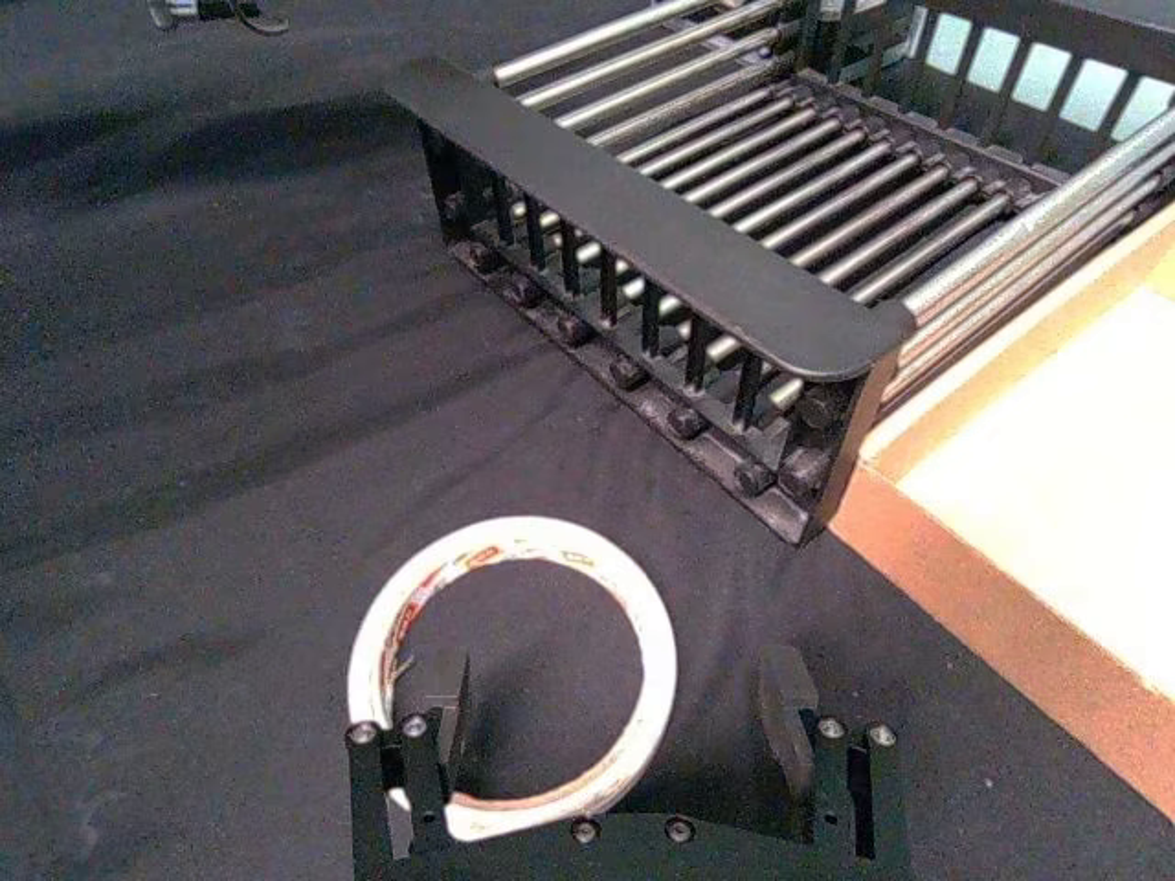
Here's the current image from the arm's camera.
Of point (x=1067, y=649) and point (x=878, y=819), point (x=1067, y=649) is lower.
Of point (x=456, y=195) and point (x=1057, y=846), point (x=456, y=195) is higher.
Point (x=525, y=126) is 8.7 centimetres above the table.
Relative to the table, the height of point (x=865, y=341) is 8.7 centimetres.
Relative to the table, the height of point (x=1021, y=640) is 1.9 centimetres.
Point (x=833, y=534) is 0.0 centimetres above the table.
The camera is 20.2 centimetres above the table.
